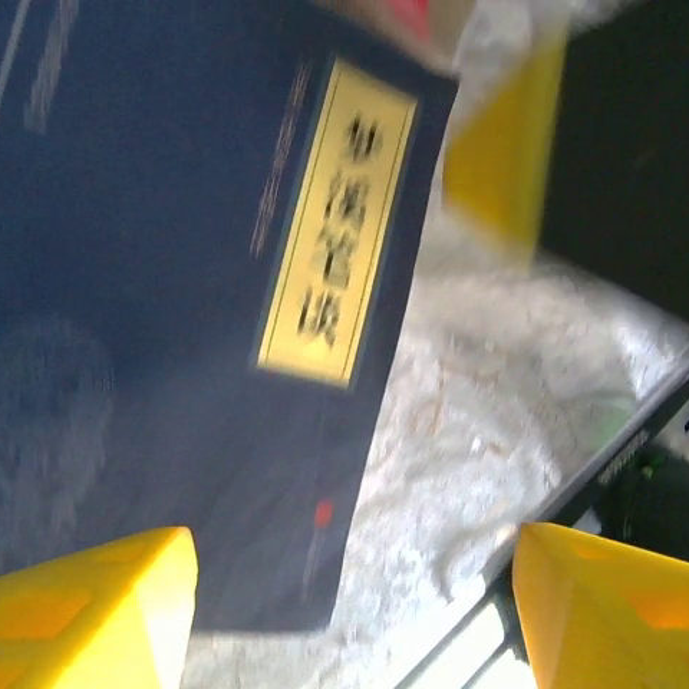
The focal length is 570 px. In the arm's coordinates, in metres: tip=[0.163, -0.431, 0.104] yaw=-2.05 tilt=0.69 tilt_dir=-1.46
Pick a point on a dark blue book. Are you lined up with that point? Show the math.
Dark blue book: at (147, 293)
Going straight down, the gripper lands at: (193, 450)
Error right in the picture ≈ -0.011 m
Error up in the picture ≈ 0.045 m
Picture right, in the arm's axes = (cos(yaw), sin(yaw)) = (cos(-2.05), sin(-2.05)) = (-0.461, -0.887)
Picture up, in the arm's axes = (-sin(yaw), cos(yaw)) = (0.887, -0.461)
Move = error right × picture right + error up × picture up = -0.011 × (-0.461, -0.887) + 0.045 × (0.887, -0.461) = (0.045, -0.011) m
Target = tip + move = (0.163, -0.431) + (0.045, -0.011) = (0.208, -0.442) m
Length of the move = √(0.045² + (-0.011)²) = 0.046 m
Lined up (within 0.02 m)? 0.046 ≥ 0.02, so no
